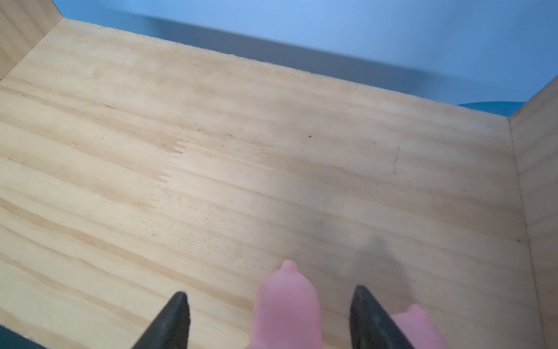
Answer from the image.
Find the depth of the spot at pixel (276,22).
30.9 centimetres.
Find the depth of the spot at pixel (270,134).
18.0 centimetres.
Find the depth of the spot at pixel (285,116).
18.6 centimetres.
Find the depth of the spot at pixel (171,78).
19.8 centimetres.
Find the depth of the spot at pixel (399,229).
15.8 centimetres.
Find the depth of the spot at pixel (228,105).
18.9 centimetres.
